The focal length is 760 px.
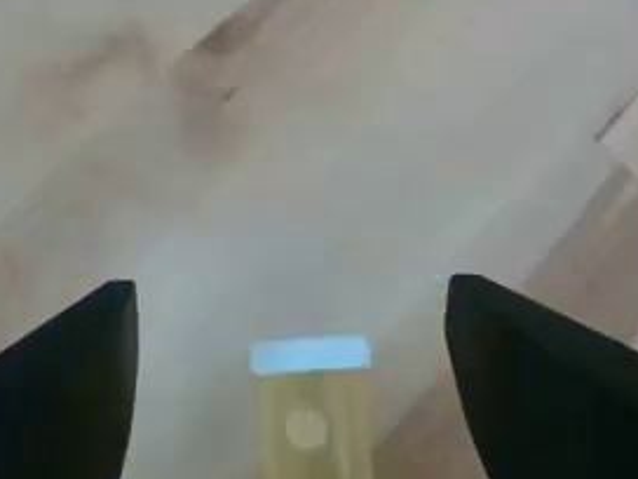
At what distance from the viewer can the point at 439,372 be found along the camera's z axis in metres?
0.194

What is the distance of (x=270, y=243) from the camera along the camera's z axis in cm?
19.5

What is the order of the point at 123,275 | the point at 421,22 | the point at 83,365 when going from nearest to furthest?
the point at 83,365 < the point at 123,275 < the point at 421,22

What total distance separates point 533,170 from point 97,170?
11.4 centimetres

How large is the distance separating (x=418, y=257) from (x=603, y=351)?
11.4 centimetres

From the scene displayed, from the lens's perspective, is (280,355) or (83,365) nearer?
(83,365)

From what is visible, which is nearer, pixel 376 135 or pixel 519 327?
pixel 519 327

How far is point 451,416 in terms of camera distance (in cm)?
19.2

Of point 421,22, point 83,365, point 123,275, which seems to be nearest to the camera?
point 83,365

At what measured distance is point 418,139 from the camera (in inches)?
8.07

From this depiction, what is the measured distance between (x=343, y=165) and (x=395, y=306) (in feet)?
0.126

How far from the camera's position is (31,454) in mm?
65

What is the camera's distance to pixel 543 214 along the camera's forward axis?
0.204 m

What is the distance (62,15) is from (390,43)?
0.301 feet

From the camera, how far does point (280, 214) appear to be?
197 mm

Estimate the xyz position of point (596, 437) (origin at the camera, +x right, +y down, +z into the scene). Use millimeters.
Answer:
(25, 18, 75)

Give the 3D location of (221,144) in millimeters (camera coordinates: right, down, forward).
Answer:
(-26, -25, 199)

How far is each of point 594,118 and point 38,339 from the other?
17.1cm

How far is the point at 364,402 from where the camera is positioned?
190mm

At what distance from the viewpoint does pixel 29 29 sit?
20.0 cm

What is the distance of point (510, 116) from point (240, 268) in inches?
3.26

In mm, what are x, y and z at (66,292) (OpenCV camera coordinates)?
(-64, 13, 187)

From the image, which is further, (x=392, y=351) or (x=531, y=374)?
(x=392, y=351)
